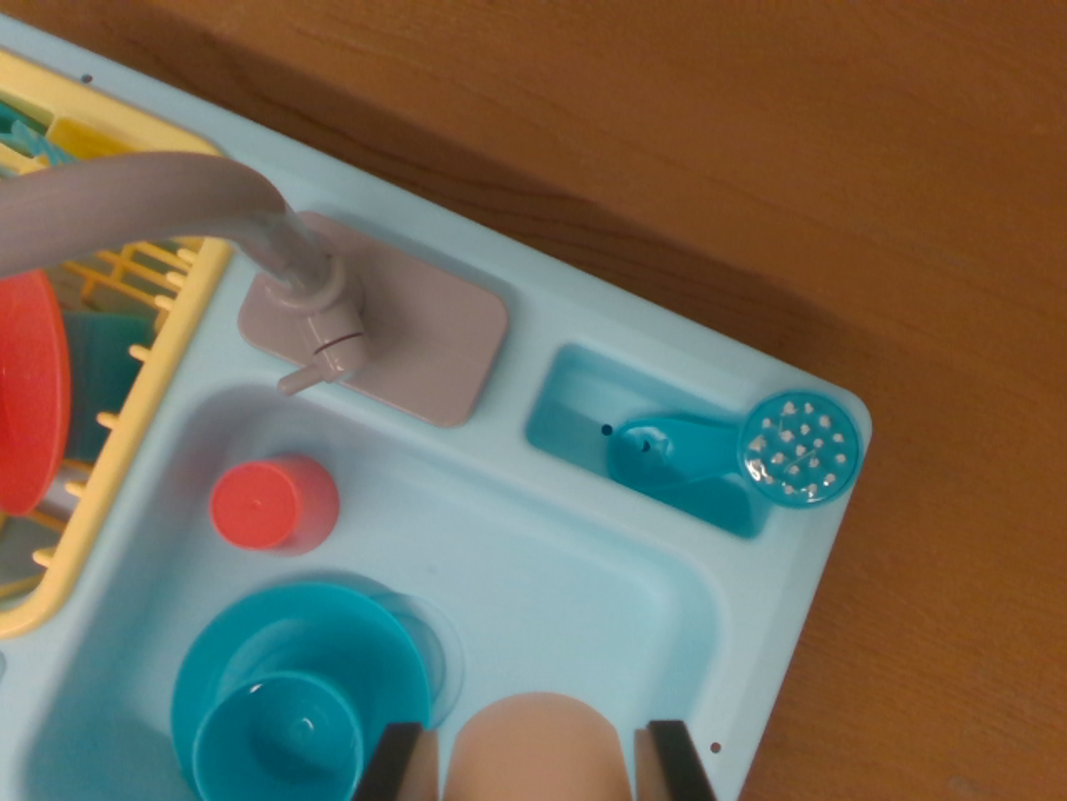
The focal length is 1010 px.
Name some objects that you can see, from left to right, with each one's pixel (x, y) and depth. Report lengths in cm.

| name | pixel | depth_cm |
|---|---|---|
| red plate | [34, 347] | 34.2 |
| gray toy faucet | [49, 217] | 19.1 |
| blue cup | [104, 372] | 36.1 |
| yellow dish rack | [170, 282] | 35.0 |
| blue cup | [279, 736] | 39.6 |
| red cup | [284, 504] | 35.8 |
| blue bowl | [339, 636] | 39.6 |
| blue toy sink | [537, 569] | 41.6 |
| blue strainer spoon | [796, 448] | 34.0 |

